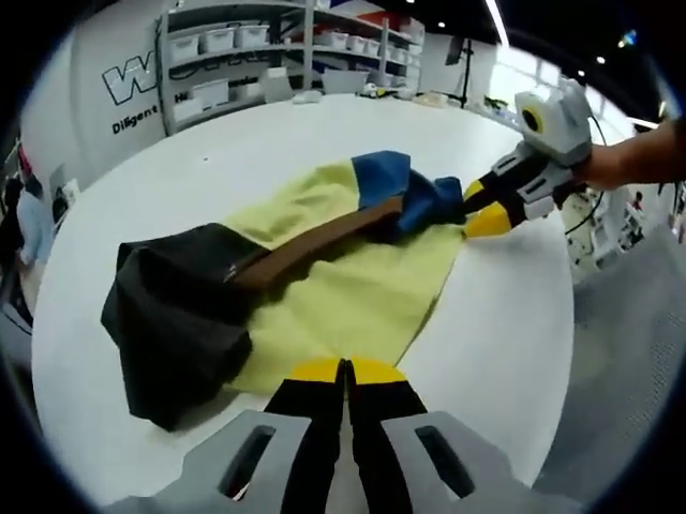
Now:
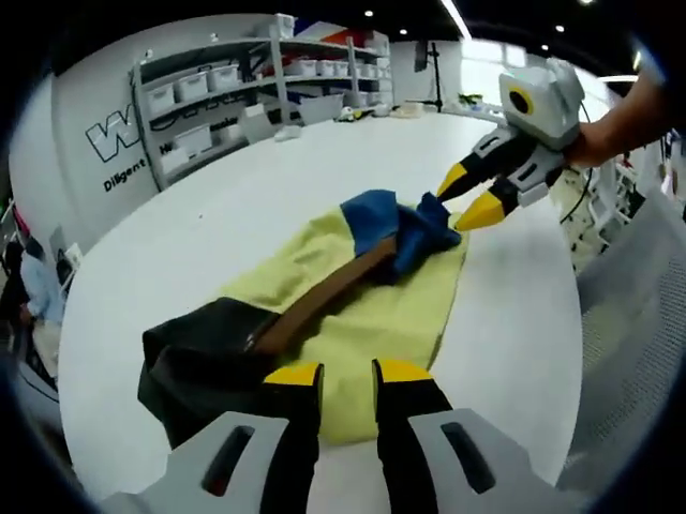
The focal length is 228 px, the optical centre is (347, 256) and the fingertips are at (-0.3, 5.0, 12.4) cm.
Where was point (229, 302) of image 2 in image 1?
[219, 228]
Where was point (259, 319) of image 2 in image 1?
[247, 251]
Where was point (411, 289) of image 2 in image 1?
[411, 251]
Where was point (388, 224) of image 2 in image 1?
[398, 183]
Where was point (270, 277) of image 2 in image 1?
[267, 212]
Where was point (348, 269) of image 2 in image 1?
[349, 219]
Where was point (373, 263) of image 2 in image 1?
[376, 218]
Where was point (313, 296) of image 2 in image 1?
[308, 238]
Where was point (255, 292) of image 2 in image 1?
[248, 224]
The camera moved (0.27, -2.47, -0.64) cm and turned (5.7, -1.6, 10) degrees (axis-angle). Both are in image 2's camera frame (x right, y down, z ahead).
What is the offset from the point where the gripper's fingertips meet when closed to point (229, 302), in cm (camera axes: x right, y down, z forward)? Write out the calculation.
In image 1: (219, 228)
Lens distortion: too large to triangulate
Depth by eye ≈ 14.5 cm
Right of the camera ≈ -8.4 cm
Down from the camera ≈ 3.3 cm
From the fingertips = (right, down, depth) − fingertips = (-8.4, 3.3, 14.5) − (-0.3, 5.0, 12.4) = (-8.1, -1.7, 2.1) cm
If I closed now, would that point be between the fingertips? no
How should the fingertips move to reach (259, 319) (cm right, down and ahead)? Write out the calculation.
In image 1: (247, 251)
Lens distortion: too large to triangulate
Depth by eye ≈ 14.5 cm
Right of the camera ≈ -6.0 cm
Down from the camera ≈ 4.4 cm
From the fingertips = (right, down, depth) − fingertips = (-6.0, 4.4, 14.5) − (-0.3, 5.0, 12.4) = (-5.7, -0.6, 2.1) cm
If I closed now, would that point be between the fingertips? no
